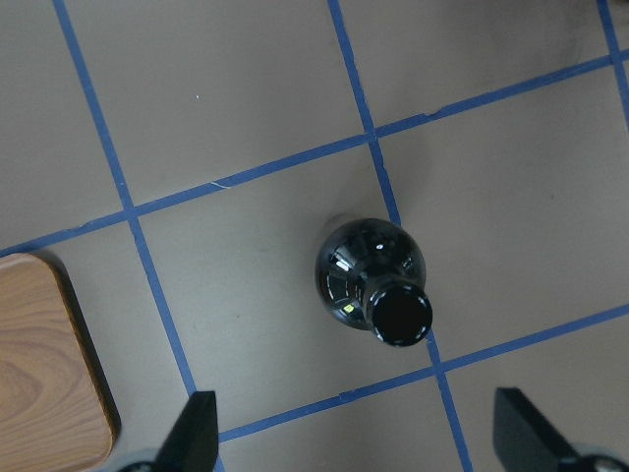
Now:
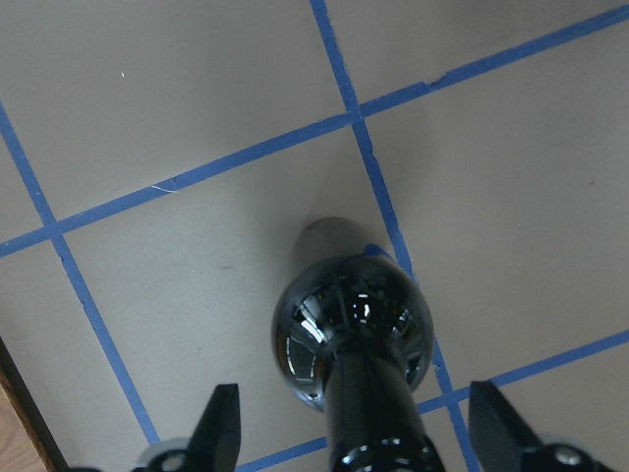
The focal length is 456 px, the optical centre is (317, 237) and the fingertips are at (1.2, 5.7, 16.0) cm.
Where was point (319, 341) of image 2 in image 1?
[348, 269]
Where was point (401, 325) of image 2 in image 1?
[406, 267]
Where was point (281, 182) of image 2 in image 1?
[311, 184]
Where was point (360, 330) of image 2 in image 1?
[377, 257]
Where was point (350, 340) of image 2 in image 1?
[371, 266]
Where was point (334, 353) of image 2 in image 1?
[360, 275]
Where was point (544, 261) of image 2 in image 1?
[515, 258]
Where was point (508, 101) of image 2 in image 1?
[488, 131]
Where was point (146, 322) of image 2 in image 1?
[196, 291]
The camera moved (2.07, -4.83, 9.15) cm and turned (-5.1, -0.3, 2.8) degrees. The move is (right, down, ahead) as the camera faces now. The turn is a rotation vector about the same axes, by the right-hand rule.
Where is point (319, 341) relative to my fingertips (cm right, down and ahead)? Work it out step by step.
Same point in image 1: (348, 269)
Lens distortion: small
With the camera's turn undone = (348, 269) rotated by (5.1, 0.3, -2.8) degrees = (351, 227)
Shift in y = 227 - 341 = -114 px
Pixels from centre = 227 - 237 = -10 px
Depth = (focal length × move down - pixels from centre × move ahead) / shift = (456 × (-4.83) - (-10) × 9.15) / (-114) = (-2202.48 - (-91.5)) / (-114) = -2110.98 / (-114) = 18.5 cm
Right of the camera = (x - centre x) × depth / focal length = (319 - 317) × 18.5 / 456 = 0.1 cm
Down from the camera = (y - centre y) × depth / focal length = (341 - 237) × 18.5 / 456 = 4.2 cm
Offset = (right, down, depth) - fingertips = (0.1, 4.2, 18.5) - (1.2, 5.7, 16.0) = (-1.1, -1.5, 2.5) cm
Would closing now pinch that exact spot? no
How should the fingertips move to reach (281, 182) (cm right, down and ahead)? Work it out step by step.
Same point in image 1: (311, 184)
Lens distortion: small
With the camera's turn undone = (311, 184) rotated by (5.1, 0.3, -2.8) degrees = (310, 143)
Shift in y = 143 - 182 = -39 px
Pixels from centre = 143 - 237 = -94 px
Depth = (focal length × move down - pixels from centre × move ahead) / shift = (456 × (-4.83) - (-94) × 9.15) / (-39) = (-2202.48 - (-860.1)) / (-39) = -1342.38 / (-39) = 34.4 cm
Right of the camera = (x - centre x) × depth / focal length = (281 - 317) × 34.4 / 456 = -2.7 cm
Down from the camera = (y - centre y) × depth / focal length = (182 - 237) × 34.4 / 456 = -4.1 cm
Offset = (right, down, depth) - fingertips = (-2.7, -4.1, 34.4) - (1.2, 5.7, 16.0) = (-3.9, -9.8, 18.4) cm
Would closing now pinch that exact spot? no
